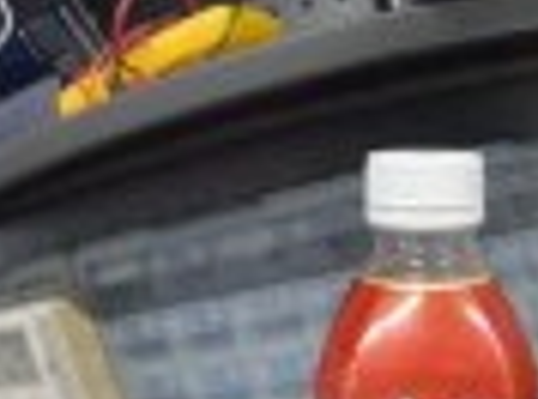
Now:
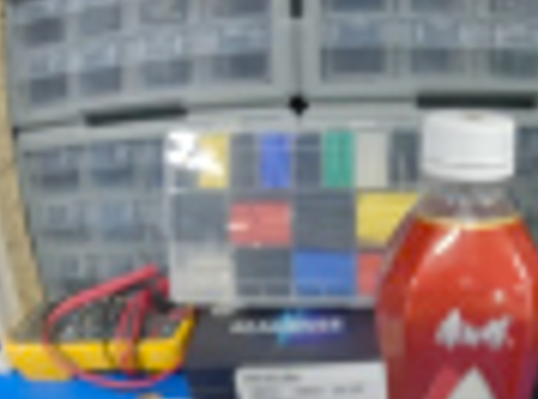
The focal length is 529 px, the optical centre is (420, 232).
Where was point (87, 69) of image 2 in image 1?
[209, 389]
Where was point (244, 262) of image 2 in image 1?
out of view
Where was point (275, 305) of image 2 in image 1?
out of view
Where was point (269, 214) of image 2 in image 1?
out of view
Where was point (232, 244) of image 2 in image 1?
out of view
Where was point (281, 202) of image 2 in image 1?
out of view
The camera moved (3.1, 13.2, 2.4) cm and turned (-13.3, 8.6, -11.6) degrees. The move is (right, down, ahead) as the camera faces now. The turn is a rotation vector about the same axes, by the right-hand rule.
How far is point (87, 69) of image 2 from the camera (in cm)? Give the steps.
Match in image 1: (209, 389)
Lens distortion: too large to triangulate
Depth by eye: about 36.5 cm
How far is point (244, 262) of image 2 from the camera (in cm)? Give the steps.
Match in image 1: out of view, so can't triangulate
Depth by eye: about 37.4 cm
